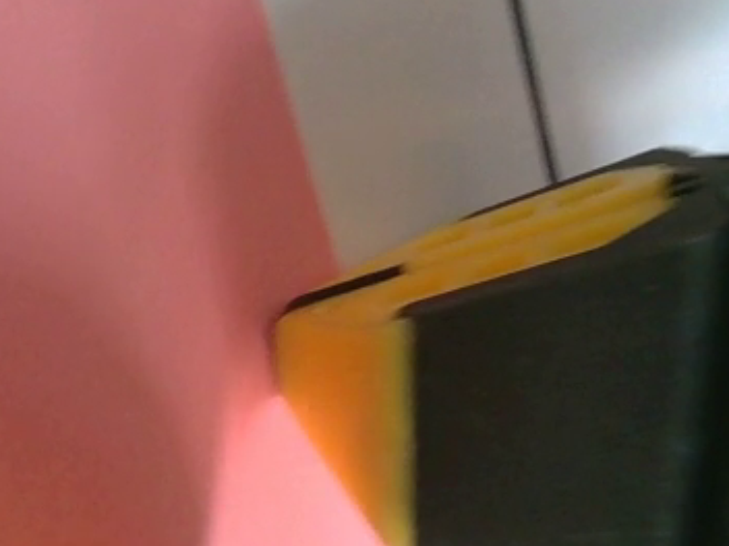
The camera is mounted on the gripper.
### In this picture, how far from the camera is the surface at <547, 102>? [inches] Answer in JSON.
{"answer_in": 7.2}

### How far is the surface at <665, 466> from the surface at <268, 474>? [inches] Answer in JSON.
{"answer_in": 2.6}

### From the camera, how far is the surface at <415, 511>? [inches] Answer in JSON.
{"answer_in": 4.3}

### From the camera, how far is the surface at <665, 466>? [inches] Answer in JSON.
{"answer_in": 3.7}

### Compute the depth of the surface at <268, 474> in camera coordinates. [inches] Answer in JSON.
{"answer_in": 5.4}

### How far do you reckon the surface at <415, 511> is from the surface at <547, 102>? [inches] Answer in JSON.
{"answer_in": 4.2}

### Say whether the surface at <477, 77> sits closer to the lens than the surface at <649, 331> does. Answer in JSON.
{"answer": false}

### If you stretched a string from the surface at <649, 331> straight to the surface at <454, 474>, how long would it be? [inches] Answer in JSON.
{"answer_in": 1.2}

